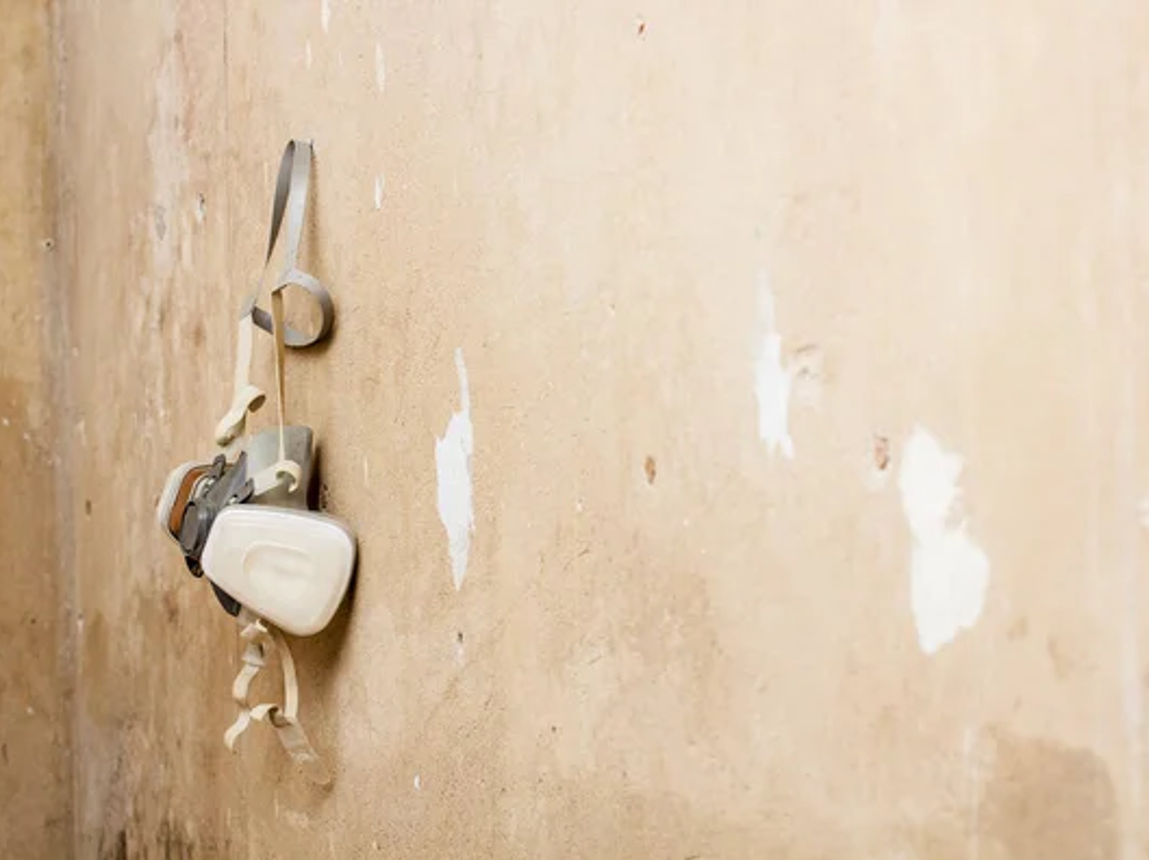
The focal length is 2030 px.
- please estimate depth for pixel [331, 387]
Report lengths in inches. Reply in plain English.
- In this image, the depth of pixel [331, 387] is roughly 54.6 in.
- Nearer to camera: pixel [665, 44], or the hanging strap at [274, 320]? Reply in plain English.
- In the depth comparison of pixel [665, 44] and the hanging strap at [274, 320], the closer one is pixel [665, 44].
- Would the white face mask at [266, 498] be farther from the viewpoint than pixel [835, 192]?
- Yes.
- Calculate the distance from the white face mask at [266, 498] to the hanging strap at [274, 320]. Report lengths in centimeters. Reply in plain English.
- The direct distance between the white face mask at [266, 498] and the hanging strap at [274, 320] works out to 12.3 cm.
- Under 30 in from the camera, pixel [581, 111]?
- No.
